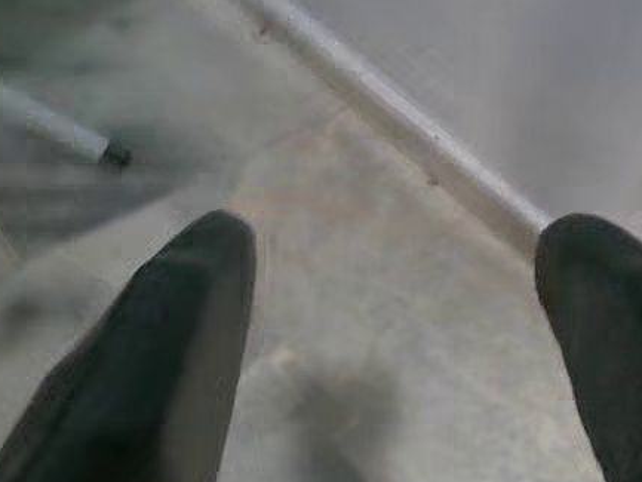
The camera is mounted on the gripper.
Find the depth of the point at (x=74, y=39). It's roughly 103.1 centimeters from the lens.
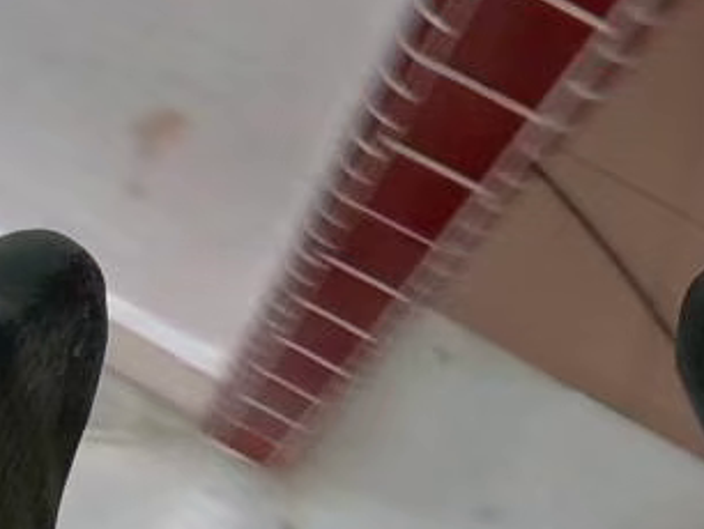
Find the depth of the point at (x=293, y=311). It's roughly 55.0 centimeters from the lens.
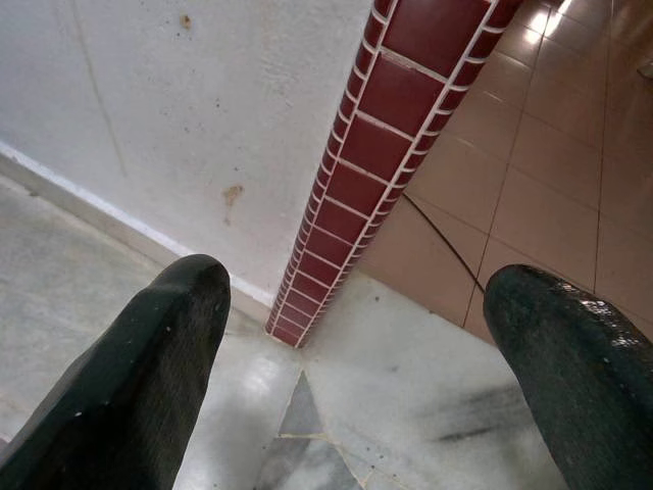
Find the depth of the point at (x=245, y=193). It's roughly 49.8 centimeters from the lens.
